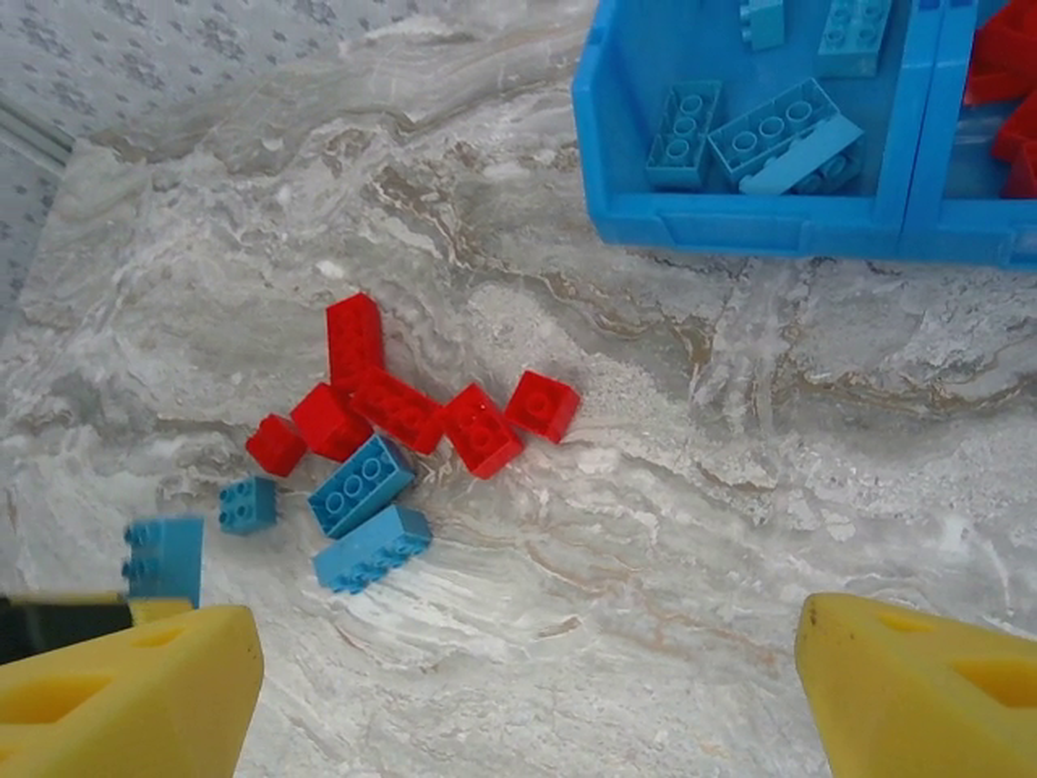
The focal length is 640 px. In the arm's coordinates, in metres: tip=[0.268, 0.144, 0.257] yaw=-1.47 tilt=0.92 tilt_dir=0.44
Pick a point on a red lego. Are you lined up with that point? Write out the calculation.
Red lego: at (541, 406)
Where the gripper would land if lowered straight down: (737, 646)
Gap right in the picture: about -0.085 m
Gap up in the picture: about 0.129 m
Picture right, in the arm's axes = (cos(yaw), sin(yaw)) = (cos(-1.47), sin(-1.47)) = (0.101, -0.995)
Picture up, in the arm's axes = (-sin(yaw), cos(yaw)) = (0.995, 0.101)
Move = gap right * picture right + gap up * picture up = -0.085 * (0.101, -0.995) + 0.129 * (0.995, 0.101) = (0.120, 0.098) m
New position = tip + move = (0.268, 0.144) + (0.120, 0.098) = (0.388, 0.242) m
Distance to move = sqrt(0.120^2 + 0.098^2) = 0.155 m
Lined up (within 0.02 m)? 0.155 >= 0.02, so no
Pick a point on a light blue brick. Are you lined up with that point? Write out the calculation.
Light blue brick: at (397, 534)
Where the gripper would land if lowered straight down: (737, 646)
Gap right in the picture: about -0.171 m
Gap up in the picture: about 0.064 m
Picture right, in the arm's axes = (cos(yaw), sin(yaw)) = (cos(-1.47), sin(-1.47)) = (0.101, -0.995)
Picture up, in the arm's axes = (-sin(yaw), cos(yaw)) = (0.995, 0.101)
Move = gap right * picture right + gap up * picture up = -0.171 * (0.101, -0.995) + 0.064 * (0.995, 0.101) = (0.046, 0.177) m
New position = tip + move = (0.268, 0.144) + (0.046, 0.177) = (0.314, 0.321) m
Distance to move = sqrt(0.046^2 + 0.177^2) = 0.183 m
Lined up (within 0.02 m)? 0.183 >= 0.02, so no
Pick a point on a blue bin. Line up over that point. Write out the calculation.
Blue bin: at (942, 214)
Where the gripper would land if lowered straight down: (737, 646)
Gap right in the picture: about 0.119 m
Gap up in the picture: about 0.170 m
Picture right, in the arm's axes = (cos(yaw), sin(yaw)) = (cos(-1.47), sin(-1.47)) = (0.101, -0.995)
Picture up, in the arm's axes = (-sin(yaw), cos(yaw)) = (0.995, 0.101)
Move = gap right * picture right + gap up * picture up = 0.119 * (0.101, -0.995) + 0.170 * (0.995, 0.101) = (0.181, -0.101) m
New position = tip + move = (0.268, 0.144) + (0.181, -0.101) = (0.449, 0.043) m
Distance to move = sqrt(0.181^2 + (-0.101)^2) = 0.207 m
Lined up before moving (within 0.02 m)? 0.207 >= 0.02, so no
